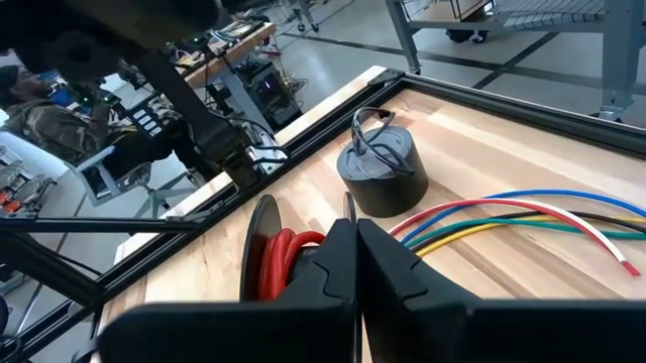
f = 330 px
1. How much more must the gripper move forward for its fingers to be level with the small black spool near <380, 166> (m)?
About 0.280m.
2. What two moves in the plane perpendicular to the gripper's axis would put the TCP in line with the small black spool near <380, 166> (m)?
0.059m right, 0.070m down.
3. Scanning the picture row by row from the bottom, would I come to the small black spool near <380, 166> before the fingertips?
No.
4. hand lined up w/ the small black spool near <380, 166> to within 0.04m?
No.
